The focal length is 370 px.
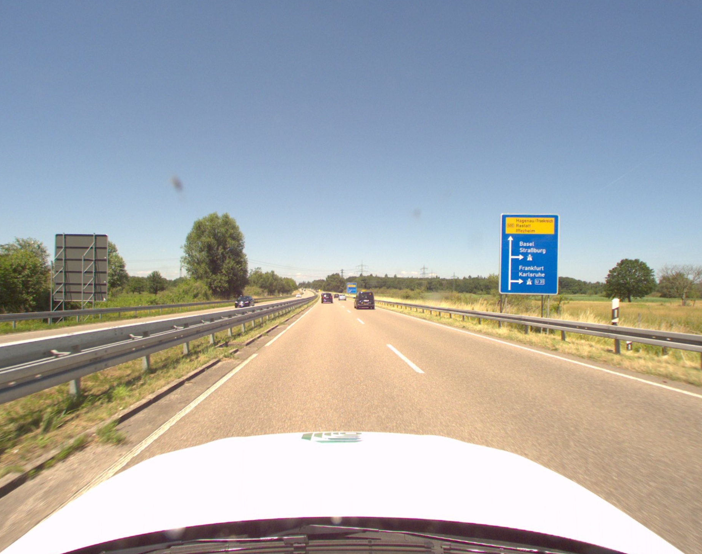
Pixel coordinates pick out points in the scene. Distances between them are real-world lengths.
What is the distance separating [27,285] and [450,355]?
2649 centimetres

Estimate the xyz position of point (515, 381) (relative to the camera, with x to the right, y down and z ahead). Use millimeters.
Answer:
(2781, 1761, 6447)

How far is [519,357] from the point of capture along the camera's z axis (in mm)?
8891

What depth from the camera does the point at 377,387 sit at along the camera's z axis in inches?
235

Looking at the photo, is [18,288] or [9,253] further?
[9,253]

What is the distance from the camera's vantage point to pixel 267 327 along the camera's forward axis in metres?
15.6

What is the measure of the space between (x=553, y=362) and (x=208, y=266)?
186ft

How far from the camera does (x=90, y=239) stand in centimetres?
2208

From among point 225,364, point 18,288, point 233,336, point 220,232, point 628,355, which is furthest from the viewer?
point 220,232

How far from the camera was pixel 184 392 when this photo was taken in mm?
5429

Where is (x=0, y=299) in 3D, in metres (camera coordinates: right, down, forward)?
(-18.63, 1.17, 18.37)

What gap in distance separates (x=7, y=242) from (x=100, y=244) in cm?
616

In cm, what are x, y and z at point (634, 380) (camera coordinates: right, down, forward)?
(481, 176, 661)

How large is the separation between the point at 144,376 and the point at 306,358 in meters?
3.55

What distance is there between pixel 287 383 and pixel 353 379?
116cm

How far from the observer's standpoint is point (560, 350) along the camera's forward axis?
9884 millimetres

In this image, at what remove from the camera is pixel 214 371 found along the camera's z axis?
7.08 metres

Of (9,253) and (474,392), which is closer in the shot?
(474,392)

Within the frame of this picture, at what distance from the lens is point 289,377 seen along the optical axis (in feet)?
21.6

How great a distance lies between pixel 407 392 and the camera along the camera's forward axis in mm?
5601

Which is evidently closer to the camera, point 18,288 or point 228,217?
point 18,288

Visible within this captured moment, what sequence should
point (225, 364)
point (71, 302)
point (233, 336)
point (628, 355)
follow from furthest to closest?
point (71, 302) > point (233, 336) > point (628, 355) > point (225, 364)

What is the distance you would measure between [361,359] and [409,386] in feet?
8.49
